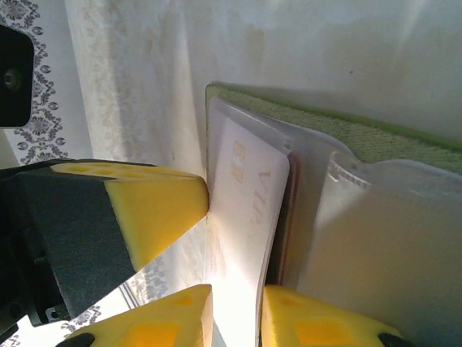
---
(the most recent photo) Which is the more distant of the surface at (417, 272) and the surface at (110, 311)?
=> the surface at (110, 311)
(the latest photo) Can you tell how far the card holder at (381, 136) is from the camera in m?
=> about 0.067 metres
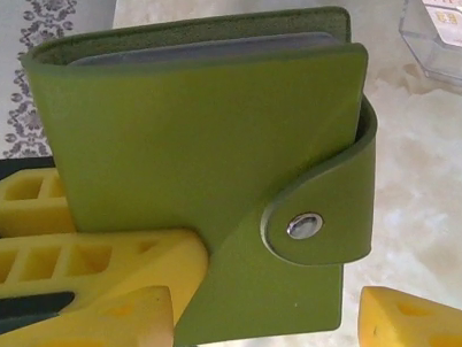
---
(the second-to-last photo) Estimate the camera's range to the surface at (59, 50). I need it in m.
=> about 0.531 metres
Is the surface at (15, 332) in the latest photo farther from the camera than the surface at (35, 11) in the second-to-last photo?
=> no
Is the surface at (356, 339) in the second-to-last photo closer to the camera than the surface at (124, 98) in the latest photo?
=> yes
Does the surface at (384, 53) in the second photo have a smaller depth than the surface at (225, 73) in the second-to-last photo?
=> no
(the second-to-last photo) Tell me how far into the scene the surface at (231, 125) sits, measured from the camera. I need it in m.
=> about 0.110 metres
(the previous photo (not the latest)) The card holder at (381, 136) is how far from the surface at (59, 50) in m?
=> about 0.595 metres
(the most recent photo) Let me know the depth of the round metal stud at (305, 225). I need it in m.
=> about 0.124 metres
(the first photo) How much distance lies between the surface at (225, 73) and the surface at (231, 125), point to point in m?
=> about 0.024 metres
